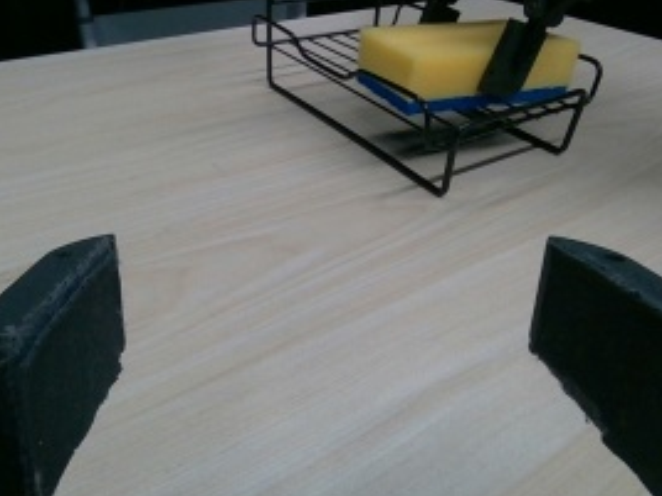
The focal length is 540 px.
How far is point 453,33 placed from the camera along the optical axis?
327 mm

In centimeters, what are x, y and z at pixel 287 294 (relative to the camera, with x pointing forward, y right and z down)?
(23.8, -2.0, 2.1)

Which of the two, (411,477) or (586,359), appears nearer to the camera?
(586,359)

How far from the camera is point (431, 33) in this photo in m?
0.326

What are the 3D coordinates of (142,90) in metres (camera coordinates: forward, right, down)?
(0.410, -0.150, -0.125)

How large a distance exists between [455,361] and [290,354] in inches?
2.55

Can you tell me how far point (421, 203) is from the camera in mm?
304

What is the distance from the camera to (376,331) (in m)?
0.225

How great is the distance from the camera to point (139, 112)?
38.0cm

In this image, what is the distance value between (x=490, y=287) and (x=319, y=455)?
116 mm

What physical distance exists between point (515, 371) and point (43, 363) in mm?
186

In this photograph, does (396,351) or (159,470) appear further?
(396,351)

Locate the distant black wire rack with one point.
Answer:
(440, 188)

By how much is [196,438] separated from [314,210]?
0.145 meters

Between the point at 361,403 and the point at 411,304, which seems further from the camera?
the point at 411,304

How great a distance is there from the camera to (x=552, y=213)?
0.305 meters

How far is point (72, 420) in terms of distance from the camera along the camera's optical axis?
75 millimetres

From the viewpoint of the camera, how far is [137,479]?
16.7 cm
